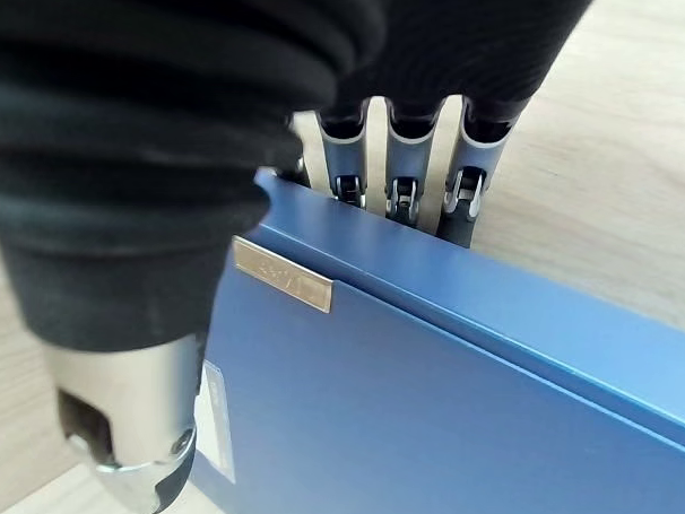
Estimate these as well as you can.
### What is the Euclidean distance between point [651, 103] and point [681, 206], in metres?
Straight line: 0.04 m.

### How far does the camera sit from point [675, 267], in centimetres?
Maybe 14 cm.

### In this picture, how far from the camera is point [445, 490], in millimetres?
Point [445, 490] sits about 105 mm away.

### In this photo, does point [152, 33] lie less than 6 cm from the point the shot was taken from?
yes

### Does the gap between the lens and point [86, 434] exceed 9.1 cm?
no

